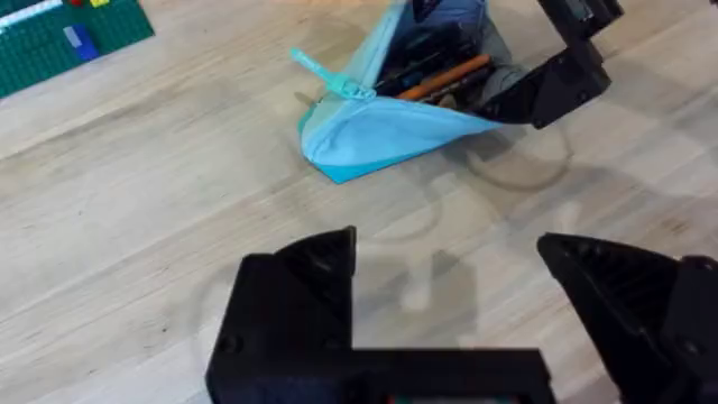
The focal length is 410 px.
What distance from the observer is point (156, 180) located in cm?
39.1

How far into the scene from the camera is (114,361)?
0.359 meters

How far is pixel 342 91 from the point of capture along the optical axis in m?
0.328

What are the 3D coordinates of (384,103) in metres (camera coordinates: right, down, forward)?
(0.023, -0.082, 0.327)

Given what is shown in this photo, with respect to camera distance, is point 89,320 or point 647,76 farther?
point 647,76

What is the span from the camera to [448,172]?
1.402 feet

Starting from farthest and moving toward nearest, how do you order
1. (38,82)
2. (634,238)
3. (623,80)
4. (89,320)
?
(623,80), (634,238), (38,82), (89,320)

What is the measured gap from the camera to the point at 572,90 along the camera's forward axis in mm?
292

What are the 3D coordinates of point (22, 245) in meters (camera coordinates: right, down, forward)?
(-0.299, 0.035, 0.367)

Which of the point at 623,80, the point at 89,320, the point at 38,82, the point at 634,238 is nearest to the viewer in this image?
the point at 89,320

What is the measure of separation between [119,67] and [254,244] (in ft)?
0.730

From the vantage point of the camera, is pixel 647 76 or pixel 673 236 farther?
pixel 647 76

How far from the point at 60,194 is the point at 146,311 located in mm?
136

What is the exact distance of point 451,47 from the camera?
411 millimetres

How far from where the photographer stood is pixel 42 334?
0.356 metres

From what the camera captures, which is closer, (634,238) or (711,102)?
(634,238)

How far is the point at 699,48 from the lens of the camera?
1.620 feet

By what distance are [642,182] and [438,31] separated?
0.281 metres

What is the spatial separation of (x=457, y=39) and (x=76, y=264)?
1.376 ft

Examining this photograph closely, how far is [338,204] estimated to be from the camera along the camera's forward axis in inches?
16.04

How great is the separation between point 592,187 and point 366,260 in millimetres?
261

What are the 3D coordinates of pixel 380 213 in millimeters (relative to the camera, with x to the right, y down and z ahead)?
(25, 8, 411)

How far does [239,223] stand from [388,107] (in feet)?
0.592
